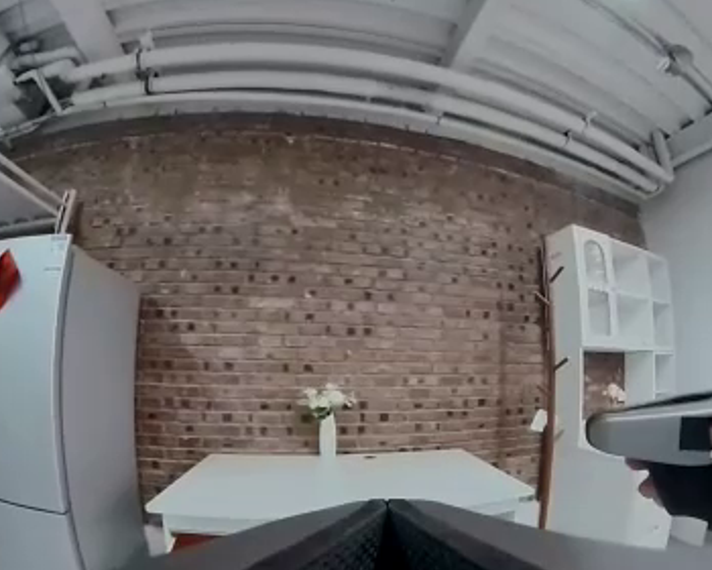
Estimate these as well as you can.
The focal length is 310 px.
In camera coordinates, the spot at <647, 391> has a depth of 1.34 meters.
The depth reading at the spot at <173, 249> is 1.43 meters.
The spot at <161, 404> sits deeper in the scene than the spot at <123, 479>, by 0.28 meters.
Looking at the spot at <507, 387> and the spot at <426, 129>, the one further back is the spot at <426, 129>.
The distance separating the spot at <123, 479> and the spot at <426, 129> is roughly 2.37 meters.
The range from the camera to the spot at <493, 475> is 0.93 meters.
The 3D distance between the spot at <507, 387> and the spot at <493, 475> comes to 0.65 meters.
